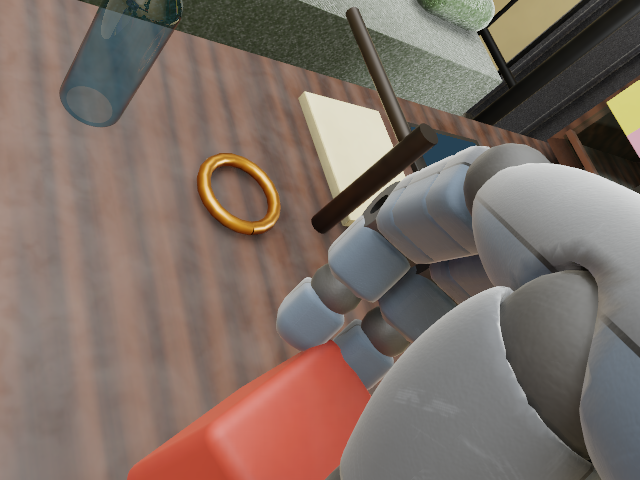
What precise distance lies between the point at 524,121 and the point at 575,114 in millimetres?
253

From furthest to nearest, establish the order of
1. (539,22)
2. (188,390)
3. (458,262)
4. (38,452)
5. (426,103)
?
(539,22) → (426,103) → (188,390) → (38,452) → (458,262)

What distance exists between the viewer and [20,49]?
62.0 cm

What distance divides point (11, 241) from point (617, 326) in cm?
54.2

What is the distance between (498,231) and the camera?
0.093 m

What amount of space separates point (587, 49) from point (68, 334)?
1.949 m

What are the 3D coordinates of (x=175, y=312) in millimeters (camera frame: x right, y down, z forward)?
(-141, 71, 579)

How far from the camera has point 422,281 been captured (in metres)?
0.154

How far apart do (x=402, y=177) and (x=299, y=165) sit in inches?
7.57

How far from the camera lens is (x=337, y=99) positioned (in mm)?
954

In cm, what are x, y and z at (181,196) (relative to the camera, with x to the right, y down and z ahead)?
(-15.3, -4.8, 65.6)

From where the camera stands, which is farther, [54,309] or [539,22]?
[539,22]

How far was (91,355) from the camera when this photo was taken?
508mm

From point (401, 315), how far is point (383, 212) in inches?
1.18

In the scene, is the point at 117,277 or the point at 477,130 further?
the point at 477,130

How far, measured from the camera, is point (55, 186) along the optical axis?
1.859 feet

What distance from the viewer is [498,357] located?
0.228 feet

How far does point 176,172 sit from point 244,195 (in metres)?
0.088

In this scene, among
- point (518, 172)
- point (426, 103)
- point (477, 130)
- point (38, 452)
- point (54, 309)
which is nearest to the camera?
point (518, 172)

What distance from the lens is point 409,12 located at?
1826mm

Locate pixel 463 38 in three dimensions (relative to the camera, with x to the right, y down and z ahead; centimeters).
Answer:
(48.4, -67.9, 200.3)

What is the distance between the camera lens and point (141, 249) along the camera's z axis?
591 mm
